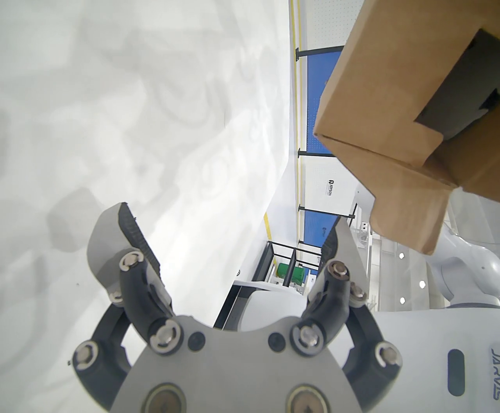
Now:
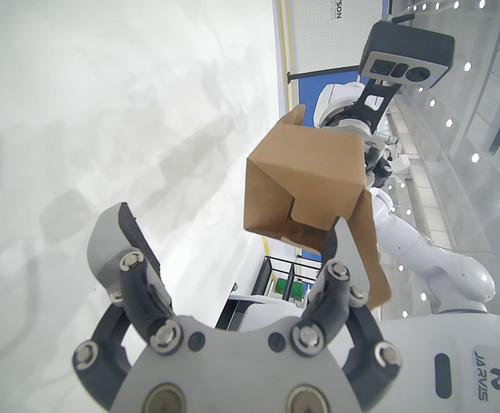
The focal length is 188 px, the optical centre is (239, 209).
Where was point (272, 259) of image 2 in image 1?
[274, 245]
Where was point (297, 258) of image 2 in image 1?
[298, 243]
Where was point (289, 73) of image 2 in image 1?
[297, 50]
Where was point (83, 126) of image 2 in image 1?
[52, 85]
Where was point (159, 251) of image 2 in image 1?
[156, 242]
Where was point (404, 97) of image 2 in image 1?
hidden
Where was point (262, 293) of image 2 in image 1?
[263, 278]
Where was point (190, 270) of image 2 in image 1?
[192, 261]
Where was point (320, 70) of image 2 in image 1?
[330, 47]
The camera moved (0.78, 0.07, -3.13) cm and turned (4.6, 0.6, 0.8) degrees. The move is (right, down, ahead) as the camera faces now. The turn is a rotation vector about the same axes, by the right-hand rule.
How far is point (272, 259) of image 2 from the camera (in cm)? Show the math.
Match in image 1: (274, 245)
Lens distortion: small
Corrected for the turn = (274, 245) rotated by (-4.6, -0.6, -0.8) degrees = (273, 260)
Disparity in x = 273 − 272 = 1 px, too small to triangulate
Estimated depth ≈ 275.4 cm
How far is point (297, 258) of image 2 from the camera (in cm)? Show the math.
Match in image 1: (298, 243)
Lens distortion: small
Corrected for the turn = (298, 243) rotated by (-4.6, -0.6, -0.8) degrees = (297, 258)
Disparity in x = 297 − 297 = 0 px, too small to triangulate
Estimated depth ≈ 416.8 cm
